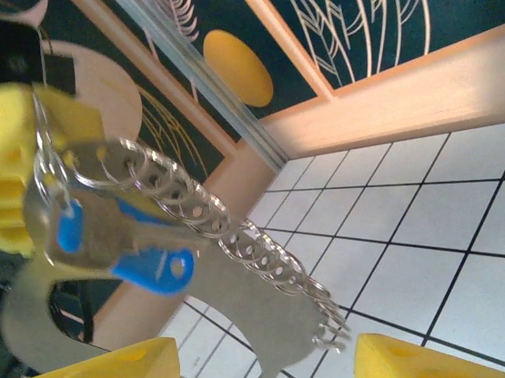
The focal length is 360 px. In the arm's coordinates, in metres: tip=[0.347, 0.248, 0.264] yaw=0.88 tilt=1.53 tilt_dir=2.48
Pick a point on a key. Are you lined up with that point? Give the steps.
Key: pixel (121, 240)
Spot straight below the gripper: below the picture
Error right in the picture ≈ -0.025 m
Error up in the picture ≈ 0.032 m
Picture right, in the arm's axes = (cos(yaw), sin(yaw)) = (cos(0.88), sin(0.88)) = (0.637, 0.771)
Picture up, in the arm's axes = (-sin(yaw), cos(yaw)) = (-0.771, 0.637)
Move = error right × picture right + error up × picture up = -0.025 × (0.637, 0.771) + 0.032 × (-0.771, 0.637) = (-0.041, 0.001) m
Target = tip + move = (0.347, 0.248) + (-0.041, 0.001) = (0.306, 0.249) m
Length of the move = √((-0.041)² + 0.001²) = 0.041 m
Lined up (within 0.02 m)? 0.041 ≥ 0.02, so no
